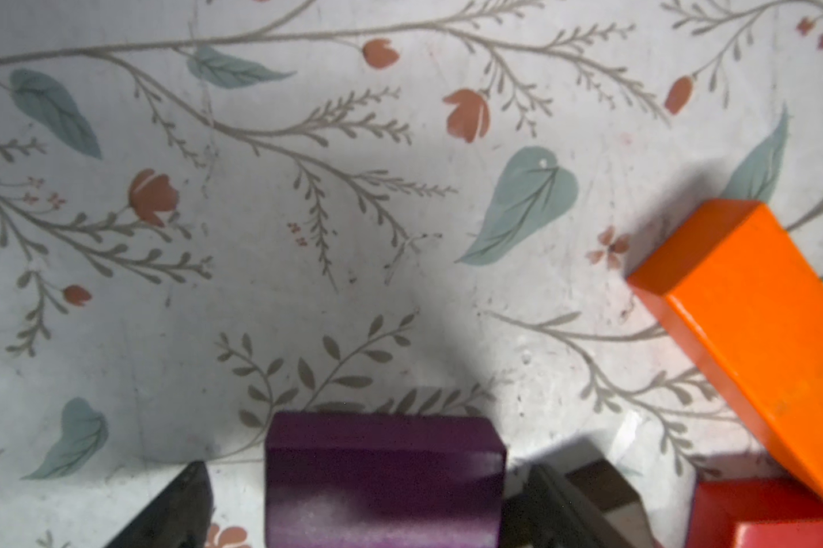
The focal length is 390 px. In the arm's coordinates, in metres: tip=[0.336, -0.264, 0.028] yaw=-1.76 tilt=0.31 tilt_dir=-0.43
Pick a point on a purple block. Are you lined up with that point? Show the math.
Purple block: pixel (381, 485)
Spot straight below the gripper: (371, 483)
Offset right in the image ≈ 0.002 m
Offset up in the image ≈ 0.000 m
Image right, in the arm's axes = (cos(yaw), sin(yaw)) = (cos(-1.76), sin(-1.76)) = (-0.188, -0.982)
Image up, in the arm's axes = (-sin(yaw), cos(yaw)) = (0.982, -0.188)
Move = offset right × image right + offset up × image up = 0.002 × (-0.188, -0.982) + 0.000 × (0.982, -0.188) = (0.000, -0.002) m
Target = tip + move = (0.336, -0.264) + (0.000, -0.002) = (0.336, -0.266) m
Length of the move = √(0.000² + (-0.002)²) = 0.002 m
Lined up (within 0.02 m)? 0.002 < 0.02, so yes
